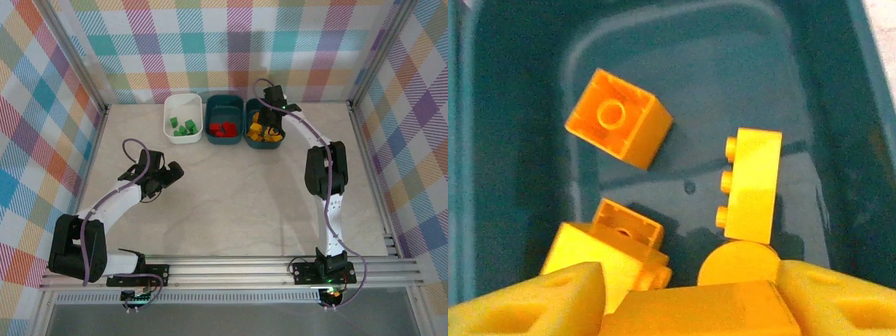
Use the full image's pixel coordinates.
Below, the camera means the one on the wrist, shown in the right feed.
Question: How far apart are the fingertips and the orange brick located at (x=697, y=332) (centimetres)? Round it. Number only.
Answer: 2

